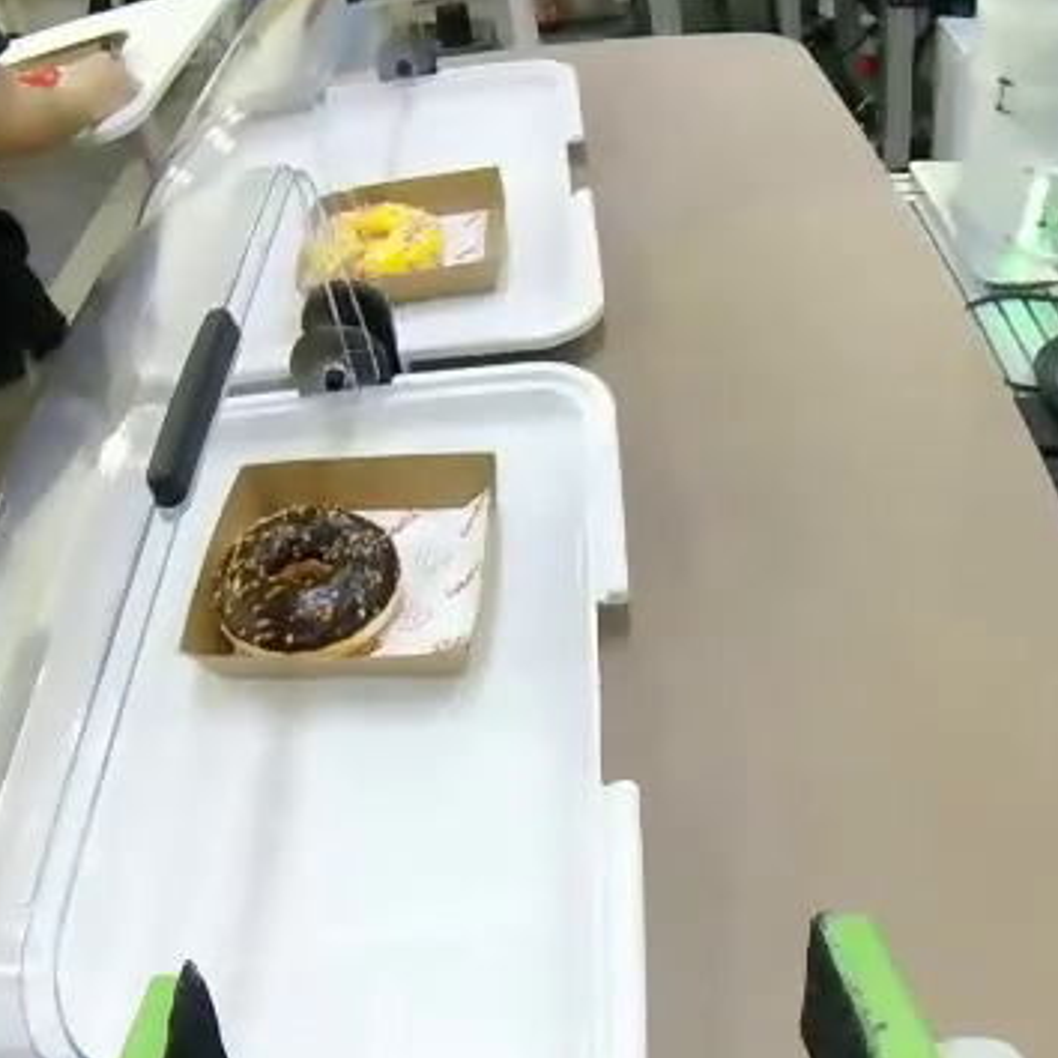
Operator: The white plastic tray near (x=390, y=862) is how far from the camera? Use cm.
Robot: Around 44.4 centimeters.
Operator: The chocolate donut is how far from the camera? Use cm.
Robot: Around 52.4 centimeters.
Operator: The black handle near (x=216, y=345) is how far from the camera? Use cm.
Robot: Around 36.3 centimeters.
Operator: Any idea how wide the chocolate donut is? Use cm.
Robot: Around 8.8 centimeters.
